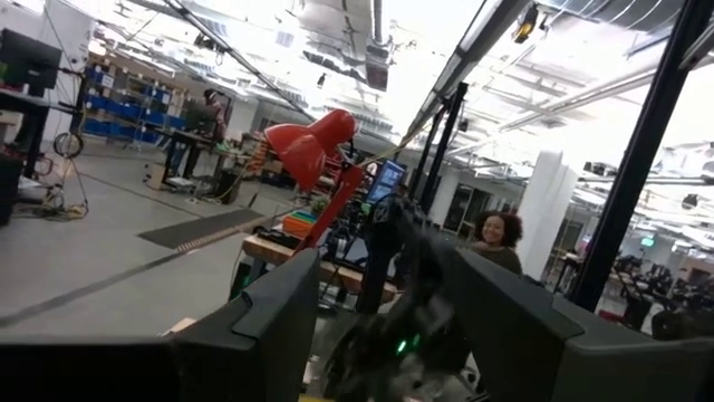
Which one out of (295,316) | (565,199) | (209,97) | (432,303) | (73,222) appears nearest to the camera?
(295,316)

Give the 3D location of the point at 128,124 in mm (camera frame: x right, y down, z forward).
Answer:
(-3284, -1133, 5104)

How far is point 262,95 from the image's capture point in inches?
211.40

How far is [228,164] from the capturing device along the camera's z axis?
213.79 inches

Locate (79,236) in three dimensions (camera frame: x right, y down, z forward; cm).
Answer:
(-223.2, 25.6, 285.4)

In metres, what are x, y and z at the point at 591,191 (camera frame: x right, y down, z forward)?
(3.009, -0.162, 4.635)

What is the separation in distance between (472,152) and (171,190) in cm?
426.1

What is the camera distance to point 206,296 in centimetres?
258.7

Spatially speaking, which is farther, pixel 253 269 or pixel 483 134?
pixel 483 134

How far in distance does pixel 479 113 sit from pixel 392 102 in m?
1.222

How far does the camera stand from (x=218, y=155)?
5.423 meters

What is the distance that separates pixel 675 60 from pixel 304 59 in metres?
5.102

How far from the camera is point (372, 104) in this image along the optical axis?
5253mm

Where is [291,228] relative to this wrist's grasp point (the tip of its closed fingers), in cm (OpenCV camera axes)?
(-38.8, 11.7, 191.8)

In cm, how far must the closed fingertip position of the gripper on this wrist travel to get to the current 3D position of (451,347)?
39.9

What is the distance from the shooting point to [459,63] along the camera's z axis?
2.681m

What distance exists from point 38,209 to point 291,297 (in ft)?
13.463

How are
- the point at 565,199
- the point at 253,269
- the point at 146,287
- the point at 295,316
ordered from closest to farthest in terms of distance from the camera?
1. the point at 295,316
2. the point at 253,269
3. the point at 146,287
4. the point at 565,199

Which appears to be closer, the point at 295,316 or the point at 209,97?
the point at 295,316

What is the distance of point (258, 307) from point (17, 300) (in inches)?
103.55

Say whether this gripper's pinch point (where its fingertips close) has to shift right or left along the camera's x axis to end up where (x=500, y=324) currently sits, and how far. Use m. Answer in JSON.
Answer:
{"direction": "right", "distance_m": 0.020}

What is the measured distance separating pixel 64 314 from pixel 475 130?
4.821 m

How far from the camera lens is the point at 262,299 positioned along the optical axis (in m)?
0.071

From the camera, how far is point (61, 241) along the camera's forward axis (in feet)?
8.782

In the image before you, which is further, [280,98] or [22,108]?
[280,98]

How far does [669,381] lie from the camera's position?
0.041 meters

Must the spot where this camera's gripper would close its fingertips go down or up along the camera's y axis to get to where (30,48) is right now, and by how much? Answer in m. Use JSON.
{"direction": "up", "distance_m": 1.461}
